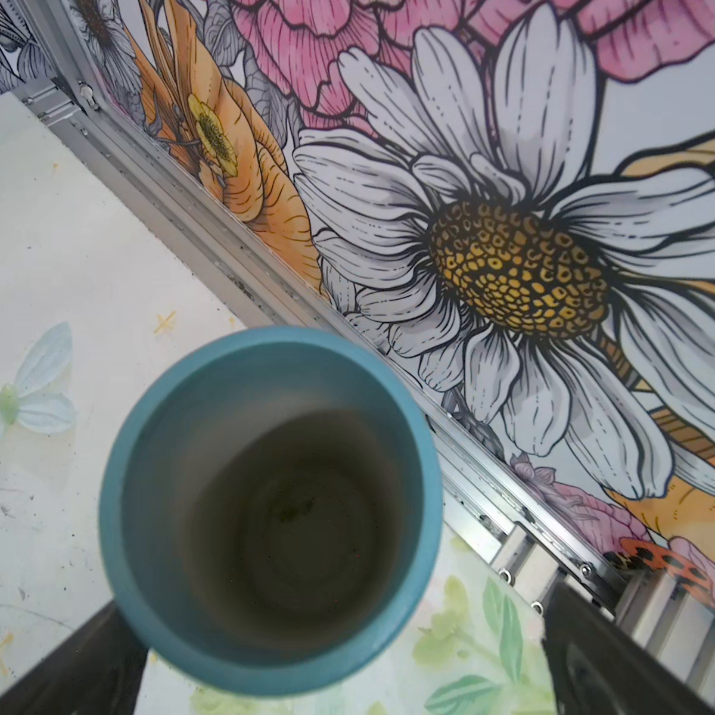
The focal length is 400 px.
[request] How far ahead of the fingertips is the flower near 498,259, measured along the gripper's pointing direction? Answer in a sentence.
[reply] Measured along the approach axis, the fingertips are short of the flower near 498,259 by 16.1 centimeters.
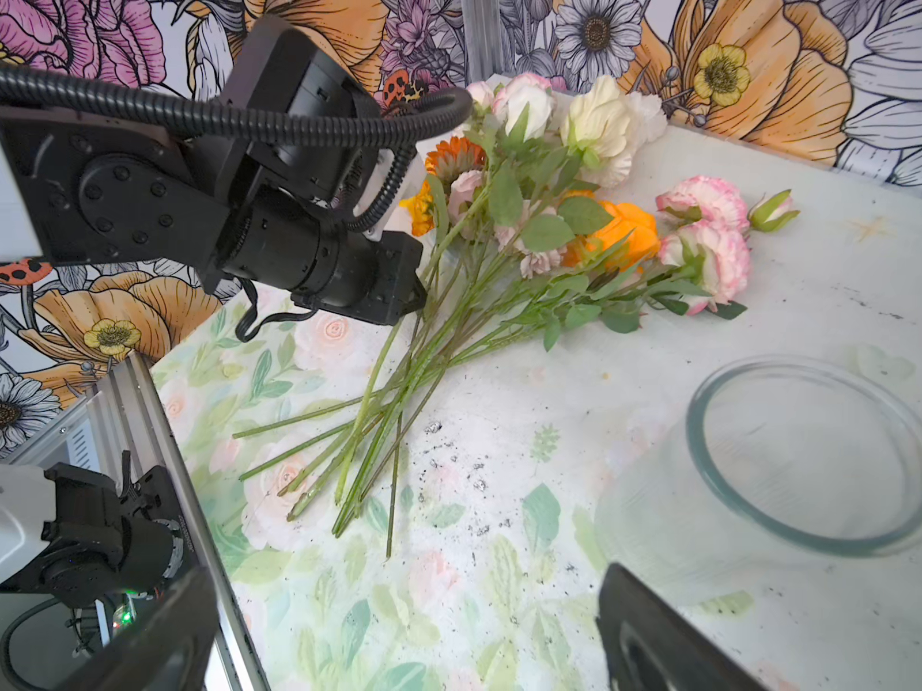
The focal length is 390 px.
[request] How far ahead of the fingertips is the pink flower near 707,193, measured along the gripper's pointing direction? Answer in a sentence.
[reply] Measured along the approach axis, the fingertips are short of the pink flower near 707,193 by 31.8 centimeters.
